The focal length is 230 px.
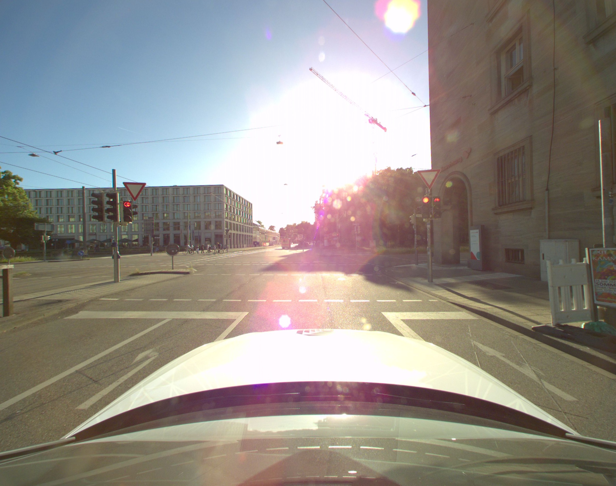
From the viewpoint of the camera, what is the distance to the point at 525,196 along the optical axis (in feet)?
26.4

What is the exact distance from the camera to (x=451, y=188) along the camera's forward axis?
13190 mm

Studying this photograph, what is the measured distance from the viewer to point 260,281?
9318 millimetres

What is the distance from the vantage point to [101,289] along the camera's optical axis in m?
7.77

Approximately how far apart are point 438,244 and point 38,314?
16251mm

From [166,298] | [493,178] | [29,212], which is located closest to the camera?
[166,298]

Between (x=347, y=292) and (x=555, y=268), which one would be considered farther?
(x=347, y=292)

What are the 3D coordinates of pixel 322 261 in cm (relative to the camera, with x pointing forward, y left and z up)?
(1945, -86, -162)

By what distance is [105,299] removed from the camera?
6.45 metres

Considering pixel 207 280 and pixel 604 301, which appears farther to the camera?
pixel 207 280

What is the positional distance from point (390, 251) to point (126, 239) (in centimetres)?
9136

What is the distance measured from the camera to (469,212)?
36.1 feet

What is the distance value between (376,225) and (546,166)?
121 ft

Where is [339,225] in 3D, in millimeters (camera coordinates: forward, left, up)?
(44561, -5329, 3119)

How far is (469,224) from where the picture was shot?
11.0 m

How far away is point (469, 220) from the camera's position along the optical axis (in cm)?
1097

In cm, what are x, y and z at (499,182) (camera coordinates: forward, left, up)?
(923, -748, 234)

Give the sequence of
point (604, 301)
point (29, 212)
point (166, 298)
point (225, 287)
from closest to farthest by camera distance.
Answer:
point (604, 301)
point (166, 298)
point (225, 287)
point (29, 212)

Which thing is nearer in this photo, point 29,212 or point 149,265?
point 149,265

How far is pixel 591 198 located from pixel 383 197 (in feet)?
122

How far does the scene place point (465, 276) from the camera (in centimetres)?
887

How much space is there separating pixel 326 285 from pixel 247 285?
2.94 m

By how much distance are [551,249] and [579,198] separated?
1533mm
